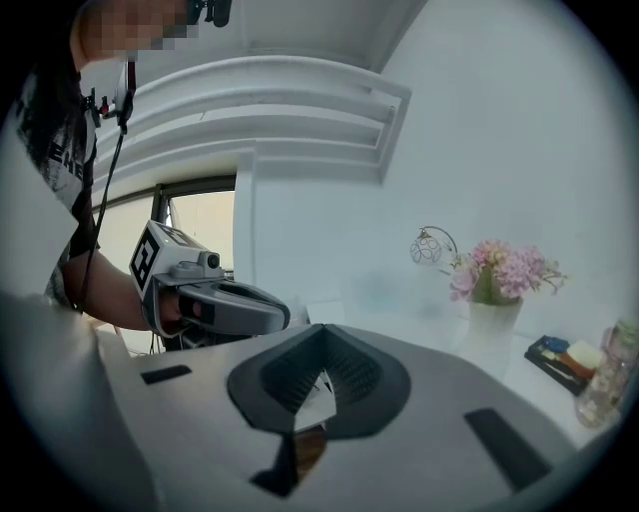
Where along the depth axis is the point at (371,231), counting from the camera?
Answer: Maybe 102.9 cm.
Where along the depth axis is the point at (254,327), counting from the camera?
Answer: Maybe 11.8 cm.
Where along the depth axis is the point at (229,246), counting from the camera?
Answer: Maybe 107.6 cm.
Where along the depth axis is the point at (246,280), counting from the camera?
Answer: Maybe 81.9 cm.
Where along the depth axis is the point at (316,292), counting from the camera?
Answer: Maybe 93.5 cm.
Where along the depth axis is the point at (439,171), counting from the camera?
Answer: Maybe 55.0 cm.
